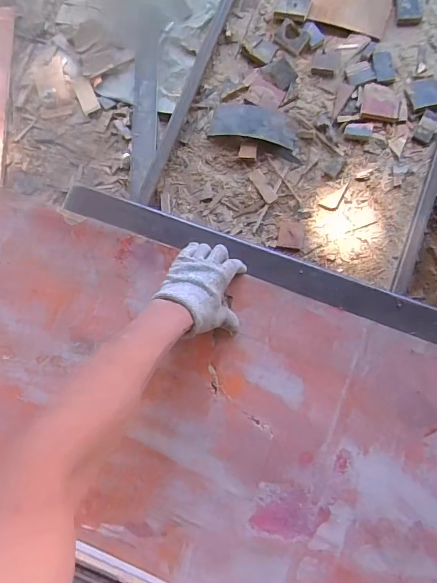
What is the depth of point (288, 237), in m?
0.72
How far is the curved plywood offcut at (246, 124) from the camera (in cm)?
72.9
